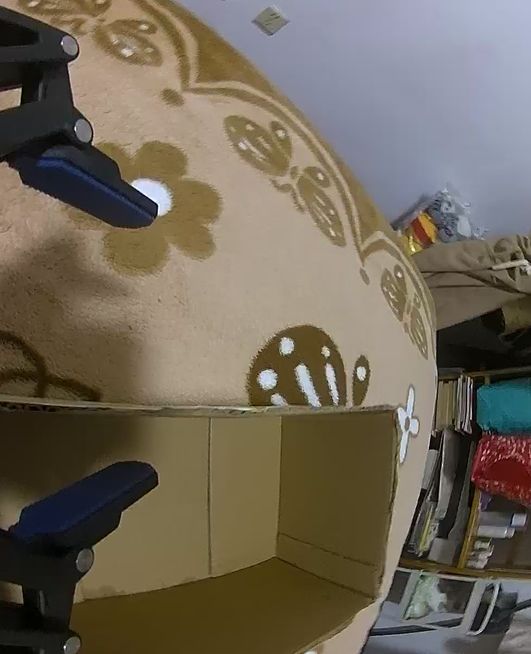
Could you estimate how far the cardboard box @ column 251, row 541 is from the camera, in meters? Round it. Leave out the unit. 0.23
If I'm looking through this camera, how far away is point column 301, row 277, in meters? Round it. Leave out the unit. 0.32
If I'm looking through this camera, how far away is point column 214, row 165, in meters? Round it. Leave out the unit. 0.27
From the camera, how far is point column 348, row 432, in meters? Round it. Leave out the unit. 0.22
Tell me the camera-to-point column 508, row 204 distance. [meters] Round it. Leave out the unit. 0.96
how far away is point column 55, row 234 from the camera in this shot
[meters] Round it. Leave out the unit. 0.17
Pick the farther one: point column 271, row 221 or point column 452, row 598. point column 452, row 598
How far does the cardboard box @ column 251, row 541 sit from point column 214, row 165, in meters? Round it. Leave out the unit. 0.32
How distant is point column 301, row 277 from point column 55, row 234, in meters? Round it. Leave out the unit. 0.22
